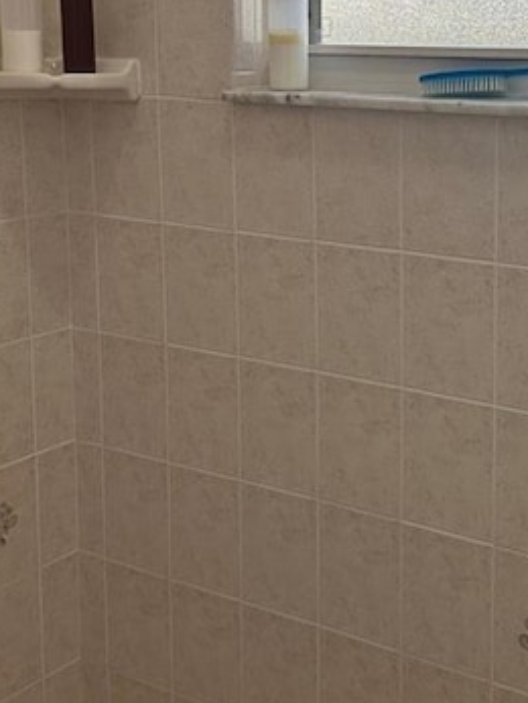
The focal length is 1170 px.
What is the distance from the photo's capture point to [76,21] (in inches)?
70.8

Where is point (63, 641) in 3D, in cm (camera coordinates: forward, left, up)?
(216, 34, -49)

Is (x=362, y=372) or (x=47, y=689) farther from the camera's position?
(x=47, y=689)

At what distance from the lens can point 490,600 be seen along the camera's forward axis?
1663 millimetres

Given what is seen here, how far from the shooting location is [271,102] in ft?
5.52

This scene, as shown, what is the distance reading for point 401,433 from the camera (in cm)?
170

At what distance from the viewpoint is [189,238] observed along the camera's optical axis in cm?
186

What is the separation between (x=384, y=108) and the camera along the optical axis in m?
1.57

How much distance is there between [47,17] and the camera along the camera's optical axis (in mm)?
1875

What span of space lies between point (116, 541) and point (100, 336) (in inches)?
14.0

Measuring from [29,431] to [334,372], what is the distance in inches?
22.6

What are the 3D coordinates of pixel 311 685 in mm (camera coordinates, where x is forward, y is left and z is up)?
(1895, -79, -513)

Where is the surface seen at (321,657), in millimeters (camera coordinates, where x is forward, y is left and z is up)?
(1869, -94, -465)

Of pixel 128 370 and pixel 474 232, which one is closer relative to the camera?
pixel 474 232

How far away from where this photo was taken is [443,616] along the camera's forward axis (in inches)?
67.6

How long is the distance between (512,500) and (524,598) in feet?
0.45

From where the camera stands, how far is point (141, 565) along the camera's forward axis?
2072mm

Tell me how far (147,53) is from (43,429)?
2.17ft

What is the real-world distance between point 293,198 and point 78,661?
0.97 meters

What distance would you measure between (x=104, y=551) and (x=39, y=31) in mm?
893
